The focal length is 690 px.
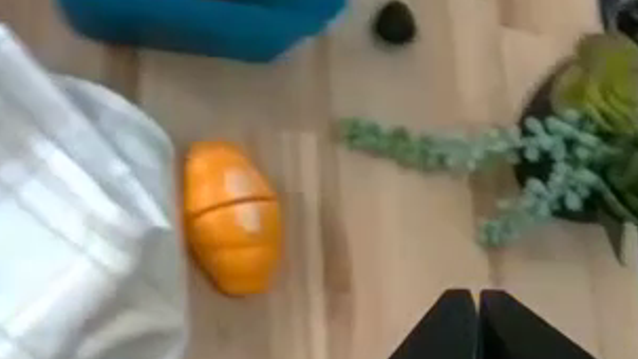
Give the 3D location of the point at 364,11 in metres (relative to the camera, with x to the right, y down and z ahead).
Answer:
(0.028, -0.098, 0.404)

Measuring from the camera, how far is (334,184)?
0.36m

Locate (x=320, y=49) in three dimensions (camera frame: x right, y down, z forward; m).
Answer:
(0.002, -0.071, 0.385)

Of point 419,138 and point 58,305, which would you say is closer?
point 58,305

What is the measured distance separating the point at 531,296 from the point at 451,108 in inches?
4.80

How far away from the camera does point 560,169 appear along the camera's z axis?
13.62 inches

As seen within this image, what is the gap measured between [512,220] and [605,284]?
9.9 cm

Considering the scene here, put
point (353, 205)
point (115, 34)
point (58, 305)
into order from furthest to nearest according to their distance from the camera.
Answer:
point (353, 205) > point (115, 34) > point (58, 305)

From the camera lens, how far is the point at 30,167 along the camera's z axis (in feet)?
0.94

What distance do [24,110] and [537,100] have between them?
25.5 centimetres

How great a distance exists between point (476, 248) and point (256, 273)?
0.451ft

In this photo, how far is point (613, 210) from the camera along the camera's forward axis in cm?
33.7

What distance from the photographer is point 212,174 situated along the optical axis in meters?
0.31

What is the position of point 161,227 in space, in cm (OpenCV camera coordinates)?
(-5.9, 1.9, 27.6)

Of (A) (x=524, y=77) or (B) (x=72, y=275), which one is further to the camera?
(A) (x=524, y=77)

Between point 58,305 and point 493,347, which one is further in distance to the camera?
point 58,305

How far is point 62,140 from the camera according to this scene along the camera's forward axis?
0.29 metres

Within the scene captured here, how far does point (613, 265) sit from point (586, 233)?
0.03m

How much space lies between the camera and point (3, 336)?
26.7cm

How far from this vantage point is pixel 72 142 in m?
0.29

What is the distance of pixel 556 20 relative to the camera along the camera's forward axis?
46.3cm

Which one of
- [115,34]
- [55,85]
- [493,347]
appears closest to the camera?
[493,347]
